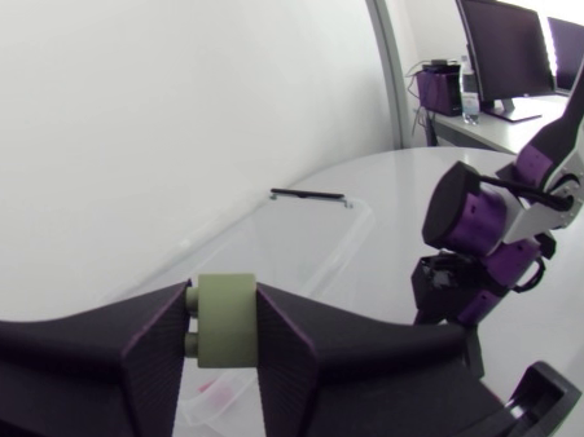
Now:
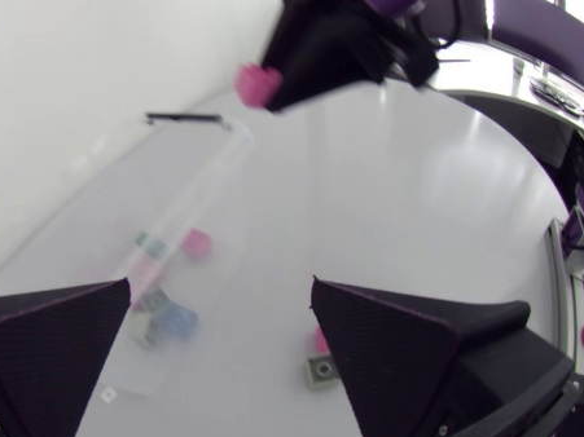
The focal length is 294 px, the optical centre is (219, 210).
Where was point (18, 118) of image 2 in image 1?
[132, 177]
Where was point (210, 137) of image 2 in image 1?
[333, 213]
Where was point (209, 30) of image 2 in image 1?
[306, 104]
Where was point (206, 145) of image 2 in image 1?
[327, 221]
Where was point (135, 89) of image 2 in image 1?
[242, 161]
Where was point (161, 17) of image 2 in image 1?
[264, 91]
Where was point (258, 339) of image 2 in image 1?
hidden
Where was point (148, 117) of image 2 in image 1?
[272, 193]
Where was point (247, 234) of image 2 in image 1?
[354, 305]
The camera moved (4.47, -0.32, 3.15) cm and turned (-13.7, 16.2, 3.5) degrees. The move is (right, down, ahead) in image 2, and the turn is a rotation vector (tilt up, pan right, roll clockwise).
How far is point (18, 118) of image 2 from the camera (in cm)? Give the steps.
In image 1: (132, 177)
Lens distortion: too large to triangulate
Depth: about 43.2 cm
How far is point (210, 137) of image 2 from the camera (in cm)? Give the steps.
In image 1: (333, 213)
Lens distortion: too large to triangulate
Depth: about 31.5 cm
